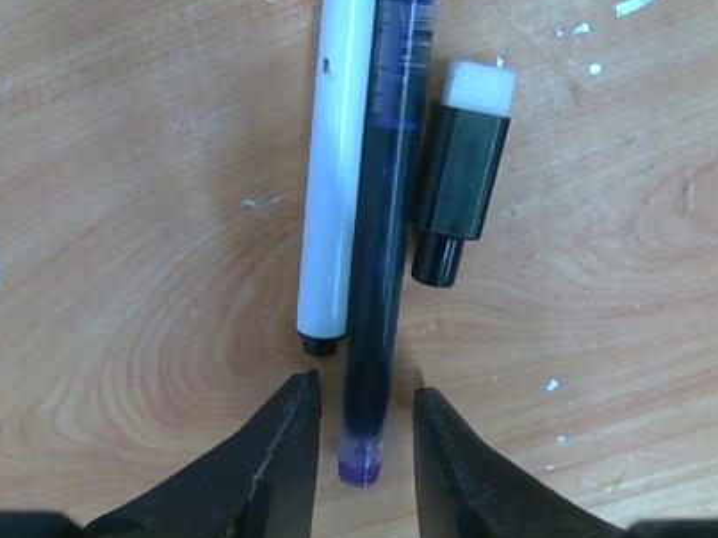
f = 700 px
depth at the light brown wooden bench at (52, 145) (cm): 13.2
est. distance the light brown wooden bench at (52, 145) to the thin white plastic pen at (334, 145) (cm): 5.3
range to the thin white plastic pen at (334, 145) (cm): 12.7
measured depth of the spot at (332, 125) (cm): 12.7
lens-to-spot at (603, 526) distance (cm): 7.4
viewer distance to the spot at (357, 515) (cm): 16.1
the spot at (553, 100) depth from viewpoint (cm): 13.4
